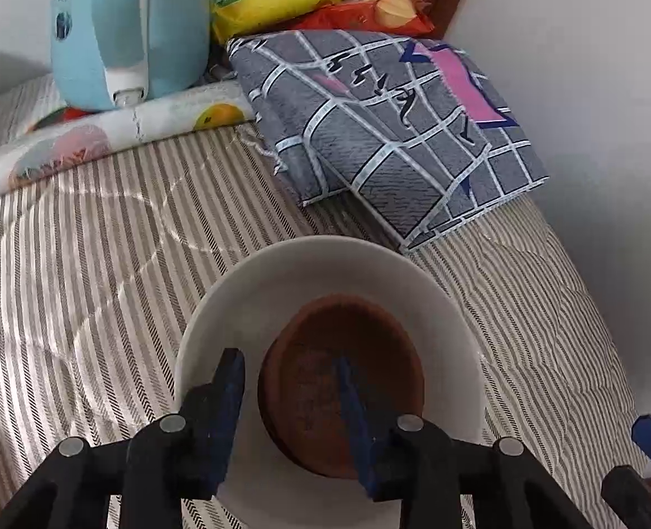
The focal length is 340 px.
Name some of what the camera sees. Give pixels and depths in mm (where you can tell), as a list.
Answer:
- rolled fruit-print sheet [73, 146]: 174 mm
- folded grey checked cloth [397, 129]
- white bowl [240, 308]: 128 mm
- small brown bowl [309, 379]: 126 mm

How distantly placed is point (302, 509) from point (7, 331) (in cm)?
18.0

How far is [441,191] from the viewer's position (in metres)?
0.18

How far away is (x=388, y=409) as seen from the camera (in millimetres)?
86

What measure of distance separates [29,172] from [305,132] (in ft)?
0.62

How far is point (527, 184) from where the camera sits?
0.931 feet

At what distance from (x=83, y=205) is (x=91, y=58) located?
111 mm

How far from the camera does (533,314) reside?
0.789ft

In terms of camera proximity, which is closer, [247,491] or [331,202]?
[247,491]

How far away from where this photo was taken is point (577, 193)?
0.36 meters

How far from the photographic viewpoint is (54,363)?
0.13 meters

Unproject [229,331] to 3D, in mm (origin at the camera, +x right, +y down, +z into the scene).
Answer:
(-36, 25, 124)

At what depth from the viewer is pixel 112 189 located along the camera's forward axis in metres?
0.19

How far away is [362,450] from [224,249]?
0.481 ft

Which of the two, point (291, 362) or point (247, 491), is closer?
point (247, 491)

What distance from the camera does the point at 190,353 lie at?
0.341 feet

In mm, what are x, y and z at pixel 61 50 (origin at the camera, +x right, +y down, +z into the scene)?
(-193, -166, 163)

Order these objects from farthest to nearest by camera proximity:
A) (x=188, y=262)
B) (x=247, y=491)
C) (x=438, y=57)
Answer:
1. (x=438, y=57)
2. (x=188, y=262)
3. (x=247, y=491)
